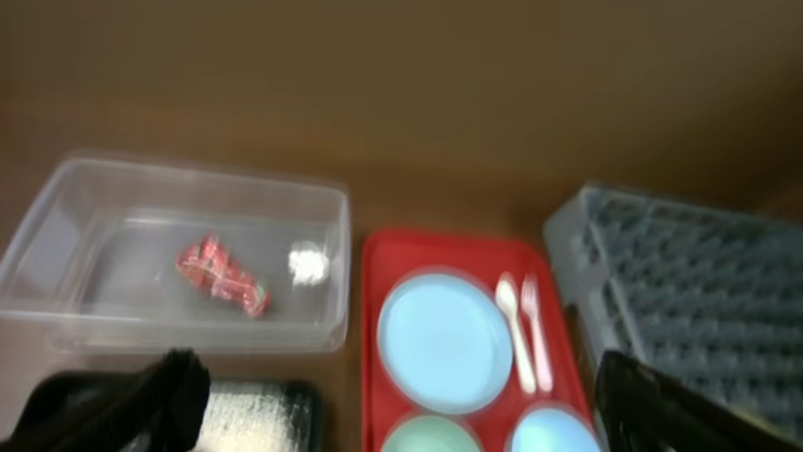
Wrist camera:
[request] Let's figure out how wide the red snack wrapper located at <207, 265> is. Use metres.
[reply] Around 0.049 metres
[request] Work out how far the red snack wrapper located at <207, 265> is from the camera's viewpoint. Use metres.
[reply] Around 0.508 metres
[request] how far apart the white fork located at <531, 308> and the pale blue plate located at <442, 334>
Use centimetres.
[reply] Around 15.0 centimetres
